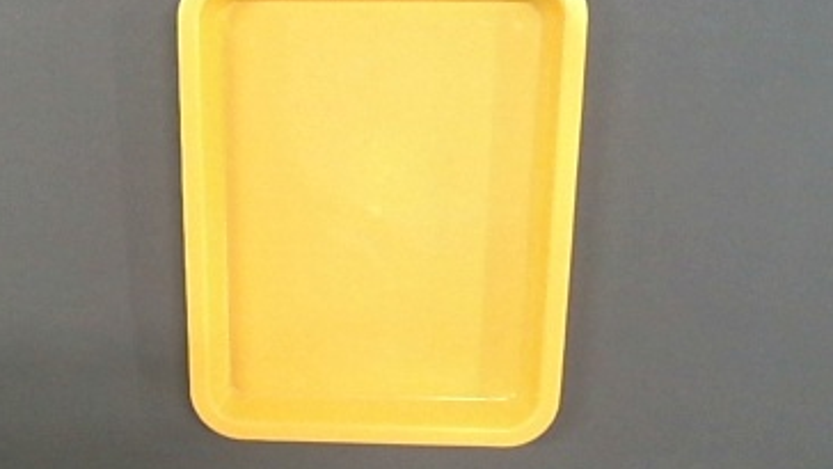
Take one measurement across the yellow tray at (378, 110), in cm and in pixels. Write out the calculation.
Real span: about 26.5 cm
Edge pixels: (184, 203), (573, 203)
Span in the image = 573 - 184 = 389 px
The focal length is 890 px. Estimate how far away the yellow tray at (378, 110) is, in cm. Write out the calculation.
Distance = focal length * real span / span in the image = 890 * 26.5 / 389 = 60.6 cm
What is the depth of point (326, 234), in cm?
63.7
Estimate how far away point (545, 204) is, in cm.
60.6
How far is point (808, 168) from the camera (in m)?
0.603
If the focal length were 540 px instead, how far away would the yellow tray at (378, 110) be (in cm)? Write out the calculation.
Distance = focal length * real span / span in the image = 540 * 26.5 / 389 = 36.8 cm
